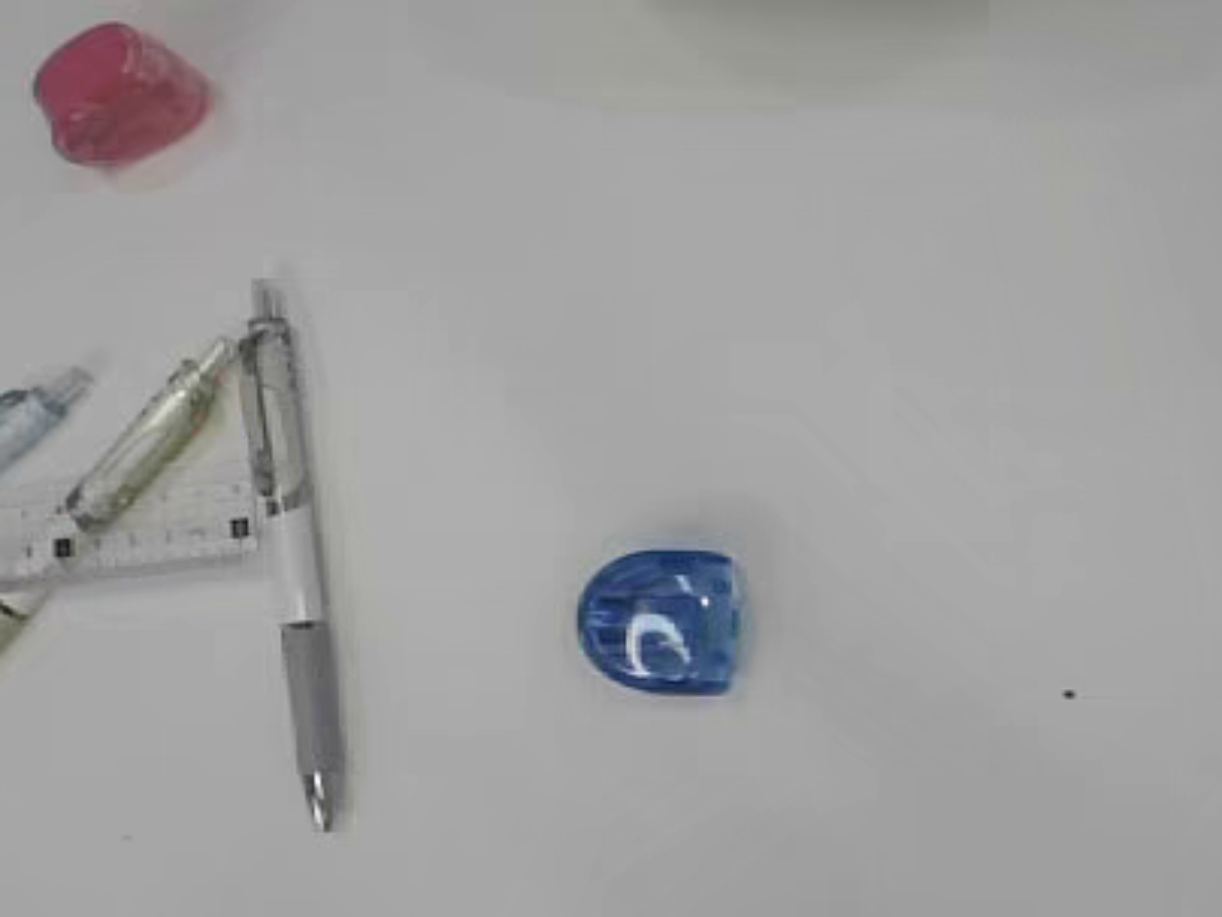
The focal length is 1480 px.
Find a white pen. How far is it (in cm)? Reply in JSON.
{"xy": [270, 355], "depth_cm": 40.0}
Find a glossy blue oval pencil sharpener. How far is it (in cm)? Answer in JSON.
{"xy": [657, 618], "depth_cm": 37.1}
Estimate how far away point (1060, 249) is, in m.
0.379
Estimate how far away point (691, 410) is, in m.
0.392
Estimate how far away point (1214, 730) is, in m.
0.368
